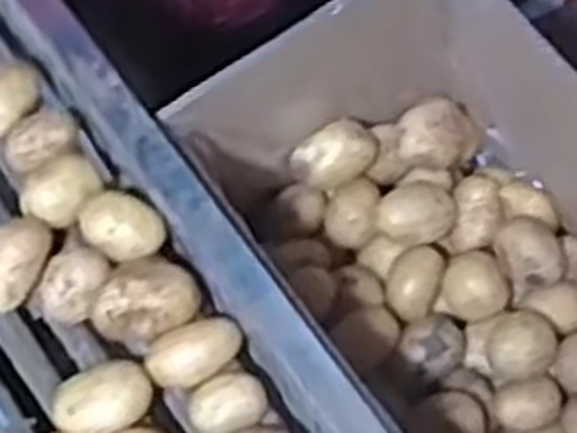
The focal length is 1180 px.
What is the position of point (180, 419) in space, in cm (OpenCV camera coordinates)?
(-6.4, 12.4, 73.2)

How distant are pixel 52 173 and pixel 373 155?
0.254 meters

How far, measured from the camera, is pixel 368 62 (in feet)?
2.868

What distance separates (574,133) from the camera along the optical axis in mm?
798

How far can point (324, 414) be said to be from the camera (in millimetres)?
679

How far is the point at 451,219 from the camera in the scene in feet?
2.898

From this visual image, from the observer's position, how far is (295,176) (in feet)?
2.903

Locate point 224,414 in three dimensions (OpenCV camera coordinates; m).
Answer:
(-0.036, 0.117, 0.707)

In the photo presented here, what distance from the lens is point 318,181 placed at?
2.910 ft

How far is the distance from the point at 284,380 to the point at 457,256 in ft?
0.731

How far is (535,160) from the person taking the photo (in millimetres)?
875

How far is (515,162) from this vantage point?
89.9 cm

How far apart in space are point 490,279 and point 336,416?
230mm

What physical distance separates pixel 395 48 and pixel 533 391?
271mm

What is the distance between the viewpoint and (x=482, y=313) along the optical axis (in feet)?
2.788

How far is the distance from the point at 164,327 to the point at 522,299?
11.20 inches

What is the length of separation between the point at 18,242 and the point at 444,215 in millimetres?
313

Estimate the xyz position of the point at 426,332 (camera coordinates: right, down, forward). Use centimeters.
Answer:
(10.1, 8.4, 85.1)
